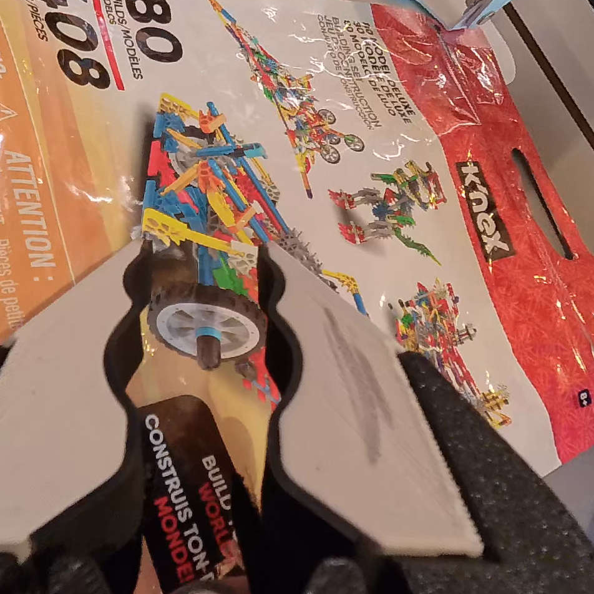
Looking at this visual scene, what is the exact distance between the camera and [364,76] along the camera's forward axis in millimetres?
268

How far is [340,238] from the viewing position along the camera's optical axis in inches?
8.60

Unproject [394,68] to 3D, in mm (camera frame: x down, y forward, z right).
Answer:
(-123, 284, 48)

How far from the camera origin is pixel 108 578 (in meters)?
0.124

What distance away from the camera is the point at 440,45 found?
0.320m

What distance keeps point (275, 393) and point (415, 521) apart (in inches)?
4.18

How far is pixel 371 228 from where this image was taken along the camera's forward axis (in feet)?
0.756

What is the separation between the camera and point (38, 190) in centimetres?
13.6

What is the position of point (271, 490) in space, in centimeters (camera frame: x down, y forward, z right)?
(2.8, 7.4, -0.5)

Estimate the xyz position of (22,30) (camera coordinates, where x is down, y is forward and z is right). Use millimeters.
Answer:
(-89, 154, -92)

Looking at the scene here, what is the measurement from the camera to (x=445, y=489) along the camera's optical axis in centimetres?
7.4

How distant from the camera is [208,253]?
0.578 feet

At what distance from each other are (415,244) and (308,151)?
0.216ft

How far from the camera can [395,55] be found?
11.39 inches
